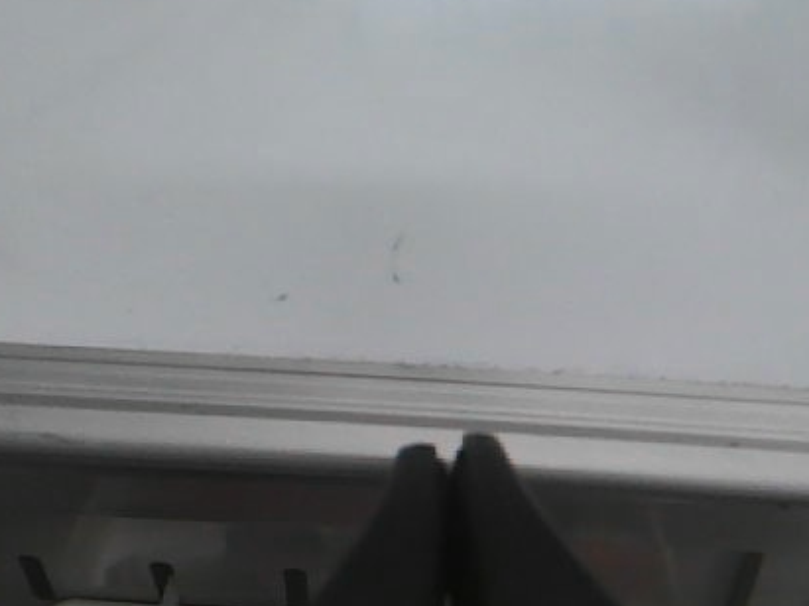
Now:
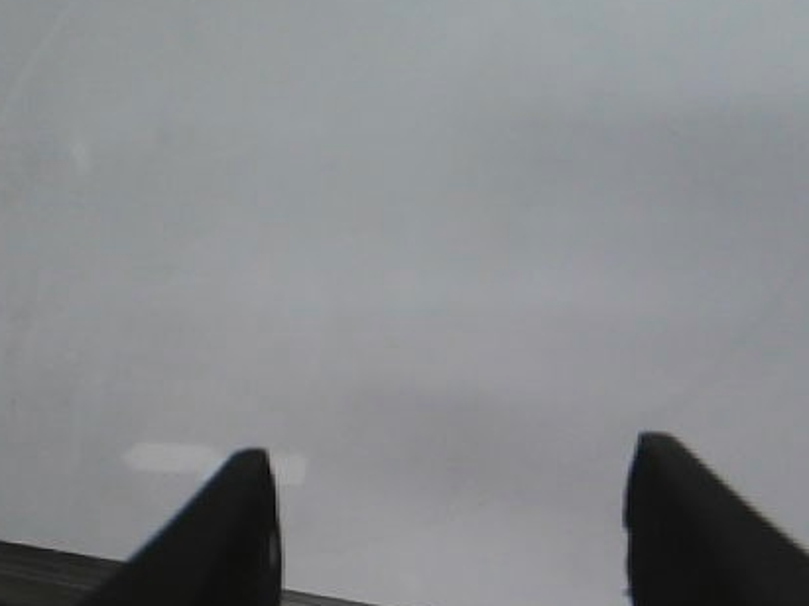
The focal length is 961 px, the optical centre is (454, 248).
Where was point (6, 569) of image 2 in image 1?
out of view
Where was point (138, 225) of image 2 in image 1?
out of view
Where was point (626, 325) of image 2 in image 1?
out of view
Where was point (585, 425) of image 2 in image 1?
[21, 66]
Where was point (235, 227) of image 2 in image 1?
out of view
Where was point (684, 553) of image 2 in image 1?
on the gripper
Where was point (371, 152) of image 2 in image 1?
out of view
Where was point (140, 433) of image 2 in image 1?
out of view
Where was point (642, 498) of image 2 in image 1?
on the gripper
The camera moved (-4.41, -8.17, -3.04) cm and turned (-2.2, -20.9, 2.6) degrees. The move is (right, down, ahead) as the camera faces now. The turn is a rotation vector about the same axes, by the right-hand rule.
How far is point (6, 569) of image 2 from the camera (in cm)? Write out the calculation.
In image 1: out of view, so can't triangulate
Estimated depth ~ 28.7 cm
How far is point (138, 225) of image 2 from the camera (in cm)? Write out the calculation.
In image 1: out of view, so can't triangulate
Estimated depth ~ 28.4 cm
